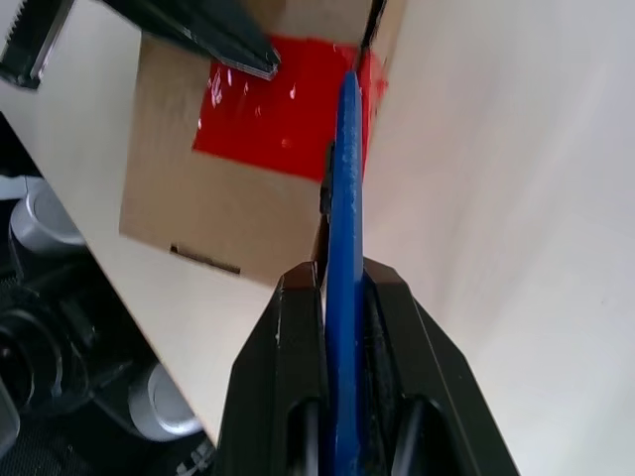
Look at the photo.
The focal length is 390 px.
* **real distance the spot at (x=234, y=257) to the spot at (x=352, y=415):** 9.2 cm
* **the spot at (x=170, y=439) camera range:** 33.3 cm
* **range to the cutter near (x=347, y=268):** 7.4 cm
* **distance from camera to the spot at (x=525, y=123):** 17.7 cm
